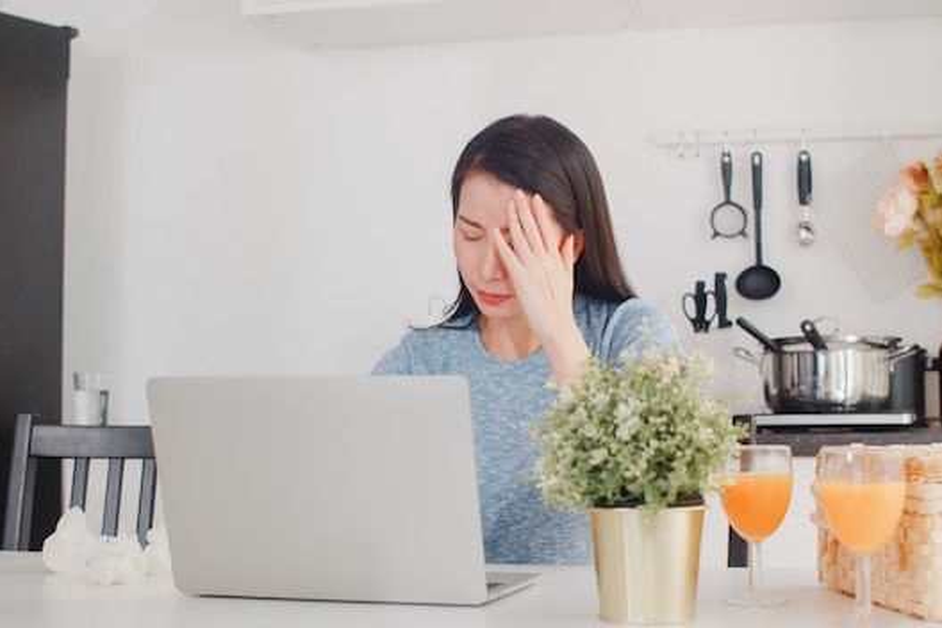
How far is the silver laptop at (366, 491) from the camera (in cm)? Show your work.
Opposite edges: (171, 576), (537, 576)
Physical size ≈ 34.0 cm
Size in pixels = 537 − 171 = 366 px
Focal length ≈ 1440 px
Distance from the camera = focal length × physical size / size in pixels = 1440 × 34.0 / 366 = 133.8 cm
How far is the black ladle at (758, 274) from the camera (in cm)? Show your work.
Opposite edges: (758, 151), (757, 301)
Physical size ≈ 32.9 cm
Size in pixels = √((758 − 757)² + (301 − 151)²) = 150 px
Distance from the camera = focal length × physical size / size in pixels = 1440 × 32.9 / 150 = 315.8 cm
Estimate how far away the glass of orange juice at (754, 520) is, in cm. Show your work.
Opposite edges: (754, 445), (754, 607)
Physical size ≈ 15.2 cm
Size in pixels = 607 − 445 = 162 px
Distance from the camera = focal length × physical size / size in pixels = 1440 × 15.2 / 162 = 135.1 cm
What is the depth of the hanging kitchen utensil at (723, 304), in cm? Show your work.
Opposite edges: (718, 272), (725, 328)
Physical size ≈ 12.5 cm
Size in pixels = √((725 − 718)² + (328 − 272)²) = 56 px
Distance from the camera = focal length × physical size / size in pixels = 1440 × 12.5 / 56 = 321.4 cm
